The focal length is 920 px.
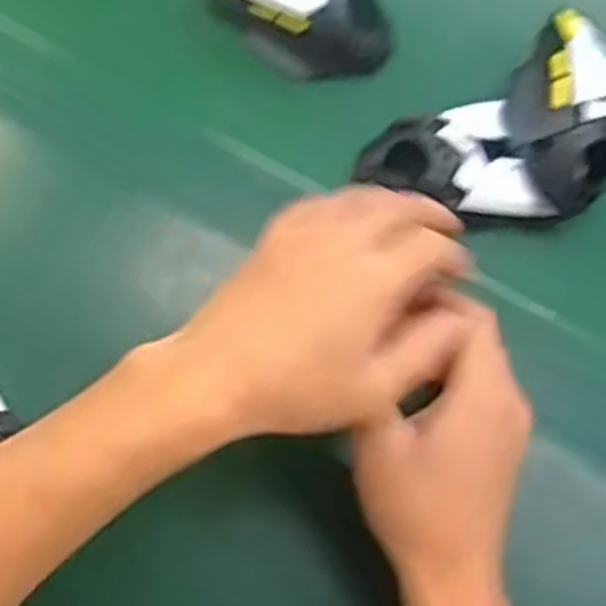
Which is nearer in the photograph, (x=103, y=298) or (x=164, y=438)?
(x=164, y=438)

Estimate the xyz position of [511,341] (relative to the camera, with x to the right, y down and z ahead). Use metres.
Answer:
(0.108, 0.019, 0.511)

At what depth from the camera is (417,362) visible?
396 mm

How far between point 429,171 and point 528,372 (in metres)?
0.118

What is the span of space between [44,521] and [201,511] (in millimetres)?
147

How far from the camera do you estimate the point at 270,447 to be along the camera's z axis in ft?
1.604

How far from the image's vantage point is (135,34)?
0.586m

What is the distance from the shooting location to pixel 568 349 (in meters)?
0.505

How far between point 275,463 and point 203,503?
43 mm

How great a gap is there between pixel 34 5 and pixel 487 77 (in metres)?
0.298

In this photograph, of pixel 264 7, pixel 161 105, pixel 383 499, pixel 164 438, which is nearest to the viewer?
pixel 164 438

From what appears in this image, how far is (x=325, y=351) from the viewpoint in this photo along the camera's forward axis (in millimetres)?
360

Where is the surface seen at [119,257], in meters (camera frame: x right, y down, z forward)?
(-0.125, -0.031, 0.617)

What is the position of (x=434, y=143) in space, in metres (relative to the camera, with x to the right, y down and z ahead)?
(0.068, -0.085, 0.501)

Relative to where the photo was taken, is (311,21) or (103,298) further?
(103,298)

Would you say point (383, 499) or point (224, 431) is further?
point (383, 499)

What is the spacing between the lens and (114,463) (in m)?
0.347

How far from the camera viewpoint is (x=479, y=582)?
396 mm

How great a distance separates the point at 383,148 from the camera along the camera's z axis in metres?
0.515

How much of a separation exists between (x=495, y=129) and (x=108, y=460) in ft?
0.927

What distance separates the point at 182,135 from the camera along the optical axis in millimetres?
591

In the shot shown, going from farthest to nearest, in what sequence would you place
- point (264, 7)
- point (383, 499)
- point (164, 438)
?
point (264, 7) → point (383, 499) → point (164, 438)

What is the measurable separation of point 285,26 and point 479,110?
118 mm
